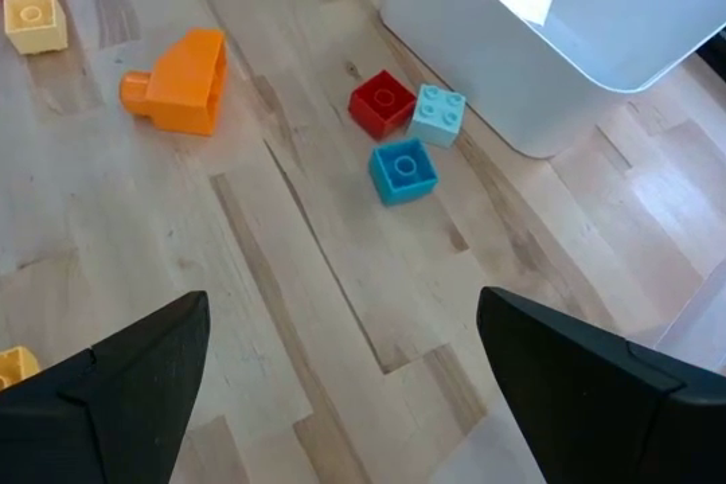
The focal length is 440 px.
<question>Which way and how far, on each of its three axes, should the hand travel to reach the red block at [382, 98]?</question>
<answer>Travel 36 millimeters to the right, 41 millimeters up and 211 millimeters forward.</answer>
<question>Am I to the right of the light blue block at [402, 170], meaning I should slide left? Answer yes or no.</question>
<answer>no</answer>
<question>Suppose you drive the end effector forward by 87 millimeters. Would you still come up short of the light blue block at [402, 170]? Answer yes or no.</question>
<answer>yes</answer>
